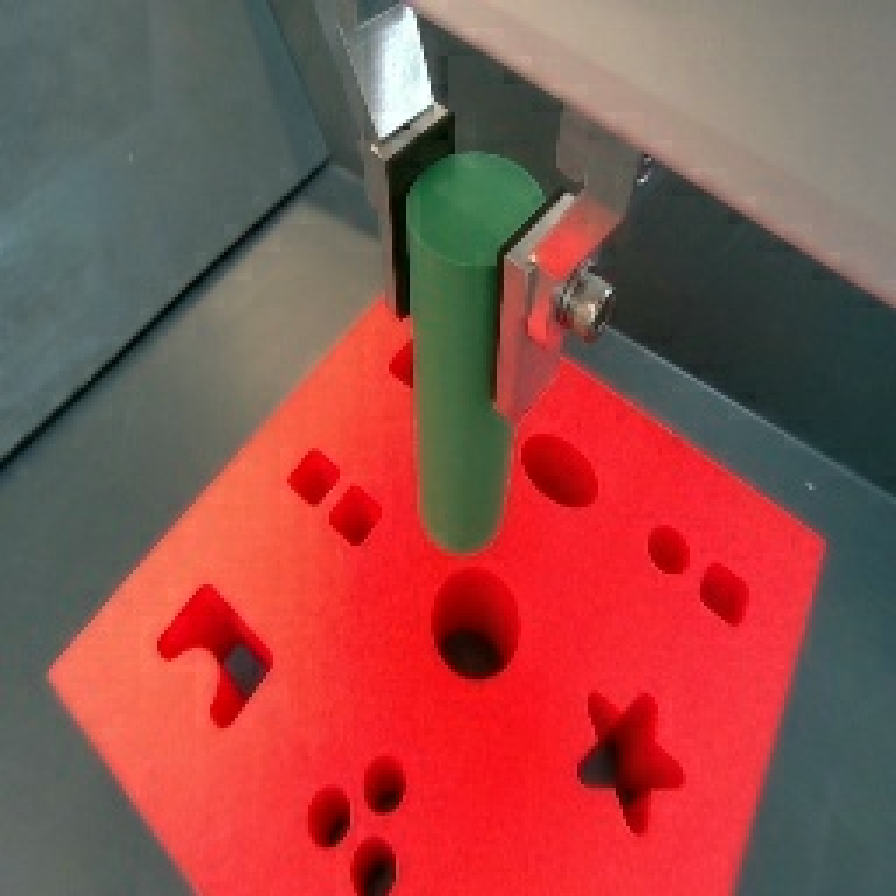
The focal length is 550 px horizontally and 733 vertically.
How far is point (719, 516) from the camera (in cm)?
24.1
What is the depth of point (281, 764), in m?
0.191
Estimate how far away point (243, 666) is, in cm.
25.3
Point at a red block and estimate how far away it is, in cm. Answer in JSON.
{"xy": [295, 687], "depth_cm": 20.3}
